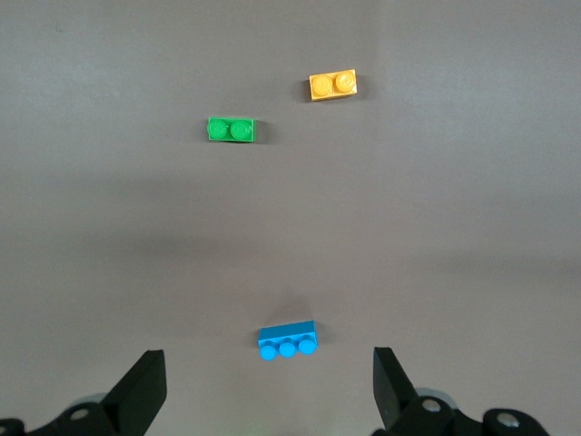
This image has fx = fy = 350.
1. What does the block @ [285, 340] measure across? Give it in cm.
roughly 5.8 cm
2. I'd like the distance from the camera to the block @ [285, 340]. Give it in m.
roughly 0.584 m
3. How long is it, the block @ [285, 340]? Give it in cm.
roughly 9.7 cm
